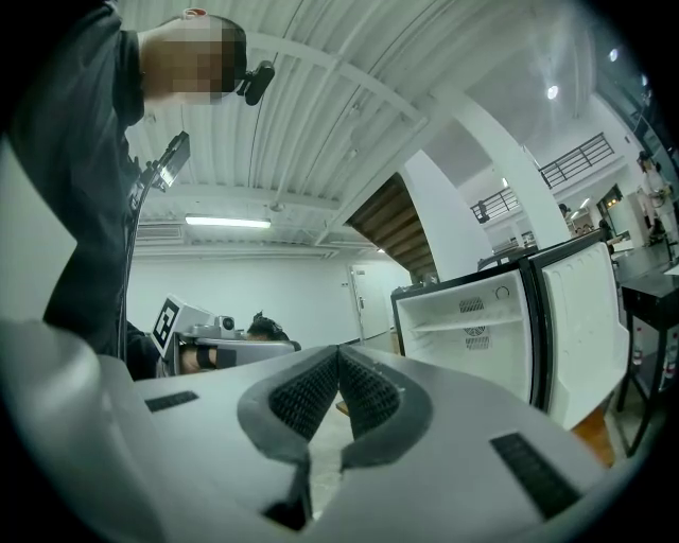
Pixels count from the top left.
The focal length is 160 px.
Tell me how far into the scene the spot at pixel x=343, y=314 sits, measured from the camera. 388 cm.
Tell me the distance from the viewpoint to the spot at pixel x=294, y=195. 218 cm.
Tell me the distance from the camera to the spot at pixel x=383, y=134. 148 cm.
Is the spot at pixel x=317, y=240 in excess of 200 cm from the lens? Reply YES or NO. YES.
